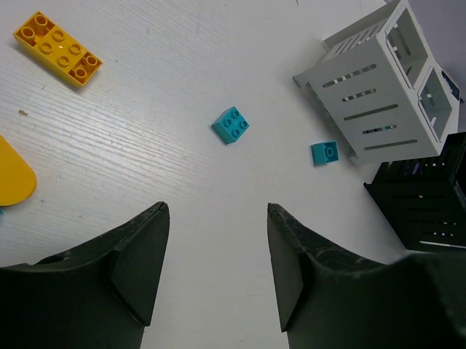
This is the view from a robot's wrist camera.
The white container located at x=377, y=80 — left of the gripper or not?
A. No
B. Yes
A.
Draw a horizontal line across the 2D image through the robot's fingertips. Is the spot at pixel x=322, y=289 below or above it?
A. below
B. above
A.
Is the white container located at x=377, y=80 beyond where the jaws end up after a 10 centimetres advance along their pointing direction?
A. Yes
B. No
A.
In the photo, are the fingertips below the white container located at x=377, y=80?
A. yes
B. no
A.
